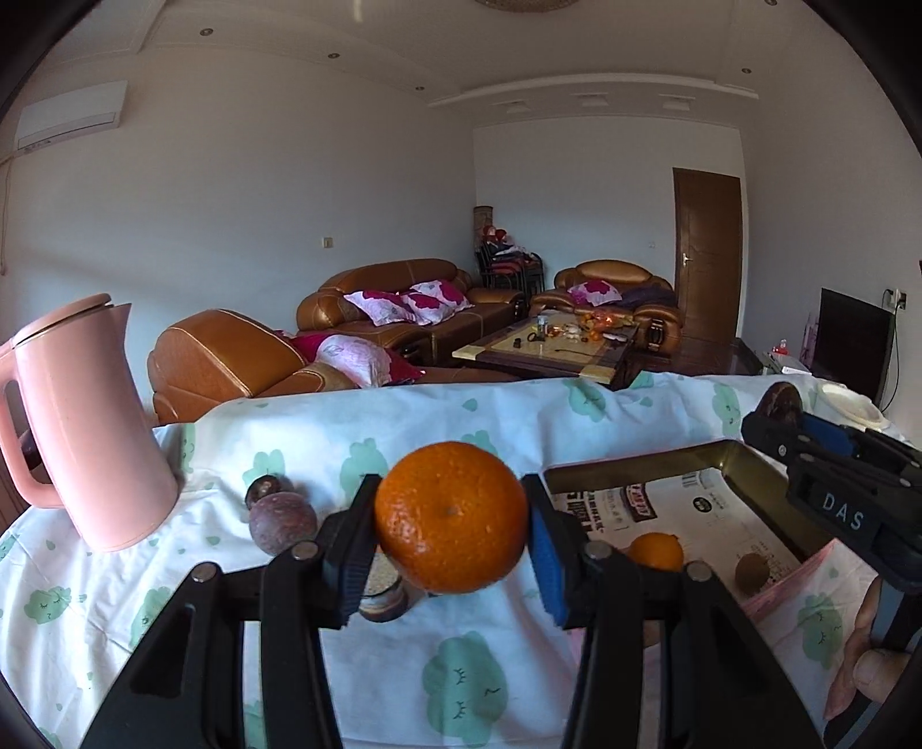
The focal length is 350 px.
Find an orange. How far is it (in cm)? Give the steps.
Pixel: (450, 516)
Edges: (374, 517), (528, 517)
Apparent size = 528 - 374 = 154 px
True size: about 4.3 cm
Depth = focal length * true size / apparent size = 350 * 4.3 / 154 = 9.8 cm
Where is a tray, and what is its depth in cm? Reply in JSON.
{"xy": [634, 465], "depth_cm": 24.5}
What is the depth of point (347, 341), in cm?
136.3
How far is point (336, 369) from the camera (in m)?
1.19
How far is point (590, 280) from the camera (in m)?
3.52
